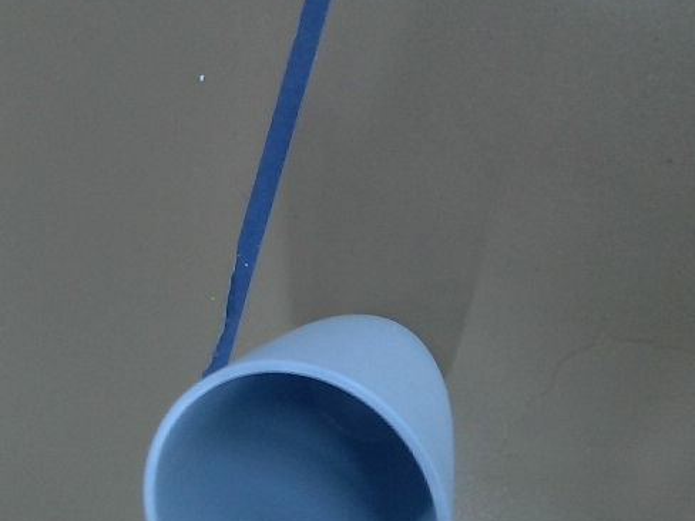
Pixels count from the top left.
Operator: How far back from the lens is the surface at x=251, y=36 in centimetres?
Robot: The depth is 25.6 centimetres.
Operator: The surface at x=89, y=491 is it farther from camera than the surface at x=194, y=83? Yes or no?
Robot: yes
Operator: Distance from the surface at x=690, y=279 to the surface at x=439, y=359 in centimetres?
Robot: My estimate is 9.3 centimetres.
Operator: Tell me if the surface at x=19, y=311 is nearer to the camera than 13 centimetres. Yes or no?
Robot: no
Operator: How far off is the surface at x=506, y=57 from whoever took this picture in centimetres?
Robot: 23.7 centimetres or so.
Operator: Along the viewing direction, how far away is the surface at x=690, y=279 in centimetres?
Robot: I'd estimate 23.5 centimetres.
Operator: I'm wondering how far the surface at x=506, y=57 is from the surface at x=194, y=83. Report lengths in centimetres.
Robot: They're about 12.2 centimetres apart.
